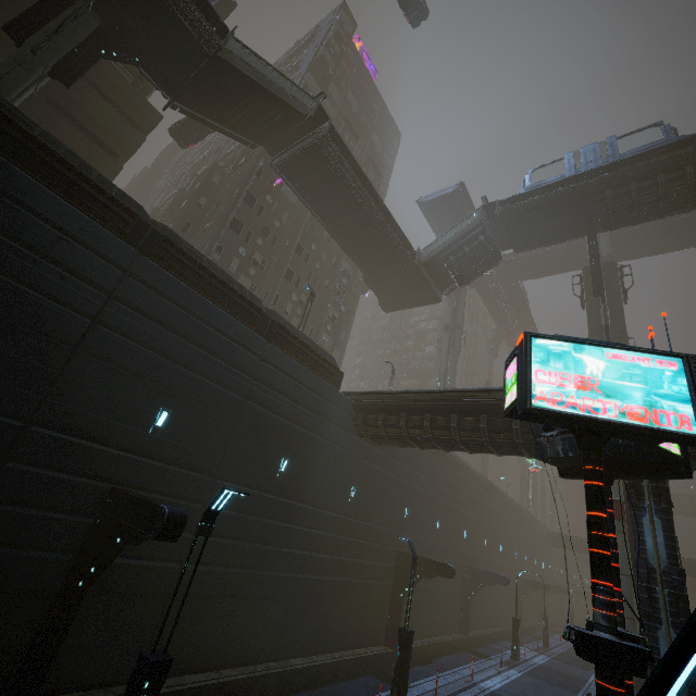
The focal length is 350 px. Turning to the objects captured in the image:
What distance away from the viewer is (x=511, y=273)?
1908 inches

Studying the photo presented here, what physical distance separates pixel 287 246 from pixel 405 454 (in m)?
20.5

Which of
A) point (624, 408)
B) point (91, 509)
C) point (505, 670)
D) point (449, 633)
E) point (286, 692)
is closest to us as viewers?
point (624, 408)

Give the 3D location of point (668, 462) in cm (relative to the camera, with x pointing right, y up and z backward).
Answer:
(628, -225, -682)

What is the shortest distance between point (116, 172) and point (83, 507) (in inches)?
798

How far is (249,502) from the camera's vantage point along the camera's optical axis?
553 inches

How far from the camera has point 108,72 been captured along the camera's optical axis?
2150 cm

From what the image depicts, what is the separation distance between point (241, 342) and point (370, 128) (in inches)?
1799

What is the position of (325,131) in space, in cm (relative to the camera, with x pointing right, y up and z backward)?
(-135, 1314, -2108)

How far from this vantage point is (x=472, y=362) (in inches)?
2724

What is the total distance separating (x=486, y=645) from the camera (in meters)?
26.7

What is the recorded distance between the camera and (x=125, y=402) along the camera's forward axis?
1109 centimetres

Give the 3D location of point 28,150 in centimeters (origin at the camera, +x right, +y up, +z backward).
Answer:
(-930, 575, -1014)

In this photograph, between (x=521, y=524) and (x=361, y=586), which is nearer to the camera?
(x=361, y=586)

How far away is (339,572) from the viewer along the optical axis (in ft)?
58.5

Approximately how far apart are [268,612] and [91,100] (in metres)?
28.9

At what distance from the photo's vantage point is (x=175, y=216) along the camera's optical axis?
29.4 m

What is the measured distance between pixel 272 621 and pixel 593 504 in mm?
14654

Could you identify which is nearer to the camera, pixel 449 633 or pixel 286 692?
pixel 286 692

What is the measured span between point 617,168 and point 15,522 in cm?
3376

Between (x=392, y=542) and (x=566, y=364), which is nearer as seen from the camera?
(x=566, y=364)

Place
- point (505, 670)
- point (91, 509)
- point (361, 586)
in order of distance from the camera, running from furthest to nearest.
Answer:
point (505, 670), point (361, 586), point (91, 509)

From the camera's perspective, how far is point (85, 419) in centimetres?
1022
